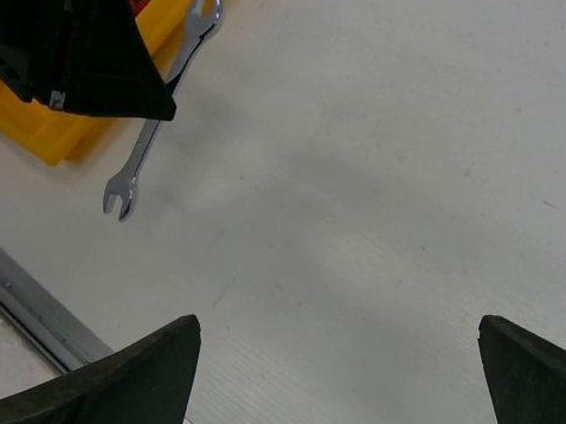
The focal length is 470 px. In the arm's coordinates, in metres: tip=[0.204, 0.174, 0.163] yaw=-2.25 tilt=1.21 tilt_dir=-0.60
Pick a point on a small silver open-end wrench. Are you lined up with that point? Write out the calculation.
Small silver open-end wrench: pixel (201, 27)
Spot straight below the gripper: (399, 381)
Gap right in the image ≈ -0.098 m
Gap up in the image ≈ 0.205 m
Image right, in the arm's axes = (cos(yaw), sin(yaw)) = (cos(-2.25), sin(-2.25)) = (-0.628, -0.778)
Image up, in the arm's axes = (-sin(yaw), cos(yaw)) = (0.778, -0.628)
Move = gap right * image right + gap up * image up = -0.098 * (-0.628, -0.778) + 0.205 * (0.778, -0.628) = (0.221, -0.052) m
Goal = tip + move = (0.204, 0.174) + (0.221, -0.052) = (0.425, 0.122) m
Distance to move = sqrt(0.221^2 + (-0.052)^2) = 0.227 m
Lined up (within 0.02 m)? 0.227 >= 0.02, so no
